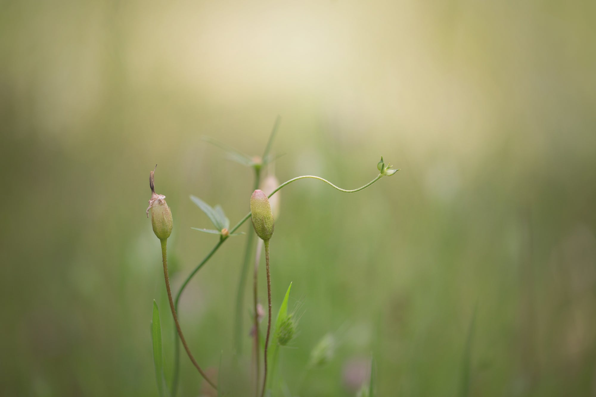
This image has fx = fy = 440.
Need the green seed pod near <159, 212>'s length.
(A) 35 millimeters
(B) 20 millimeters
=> (B) 20 millimeters
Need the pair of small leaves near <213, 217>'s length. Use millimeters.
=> 17 millimeters
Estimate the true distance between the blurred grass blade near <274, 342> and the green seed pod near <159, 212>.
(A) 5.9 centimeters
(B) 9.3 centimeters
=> (A) 5.9 centimeters
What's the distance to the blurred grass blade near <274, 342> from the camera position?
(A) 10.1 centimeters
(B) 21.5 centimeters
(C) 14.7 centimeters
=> (C) 14.7 centimeters
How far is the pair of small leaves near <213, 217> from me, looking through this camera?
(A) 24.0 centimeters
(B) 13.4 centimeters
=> (B) 13.4 centimeters
